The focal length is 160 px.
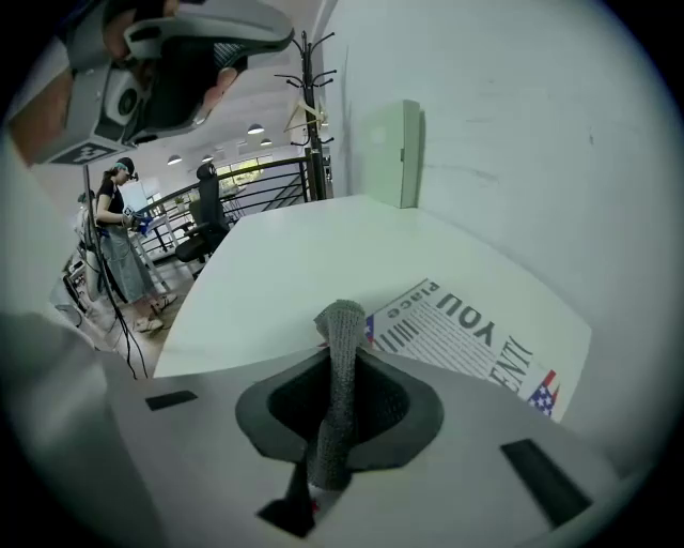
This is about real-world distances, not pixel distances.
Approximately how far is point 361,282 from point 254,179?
10.776 ft

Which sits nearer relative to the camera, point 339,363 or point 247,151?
point 339,363

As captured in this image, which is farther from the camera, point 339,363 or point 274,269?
point 274,269

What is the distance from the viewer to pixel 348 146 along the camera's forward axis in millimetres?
854

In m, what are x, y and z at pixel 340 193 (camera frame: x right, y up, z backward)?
(-0.020, 0.627, -1.238)

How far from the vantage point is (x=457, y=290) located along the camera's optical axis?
0.192 metres

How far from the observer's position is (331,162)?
125.3 centimetres

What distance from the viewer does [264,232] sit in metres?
0.399

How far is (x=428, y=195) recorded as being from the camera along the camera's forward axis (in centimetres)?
42.7

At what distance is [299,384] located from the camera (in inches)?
2.65

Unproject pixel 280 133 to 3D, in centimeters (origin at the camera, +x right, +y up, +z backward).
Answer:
(-168.0, 371.6, -346.1)

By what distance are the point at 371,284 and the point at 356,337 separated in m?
0.124

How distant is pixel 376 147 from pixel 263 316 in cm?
59.2

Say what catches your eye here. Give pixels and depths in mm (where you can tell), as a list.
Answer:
- person (112, 237)
- grey knitted cloth (342, 376): 88 mm

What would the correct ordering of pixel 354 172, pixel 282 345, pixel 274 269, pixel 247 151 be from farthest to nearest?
pixel 247 151 > pixel 354 172 > pixel 274 269 > pixel 282 345

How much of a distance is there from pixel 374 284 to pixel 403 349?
0.370ft

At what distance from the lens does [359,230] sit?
358mm

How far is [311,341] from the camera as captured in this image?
0.155 meters
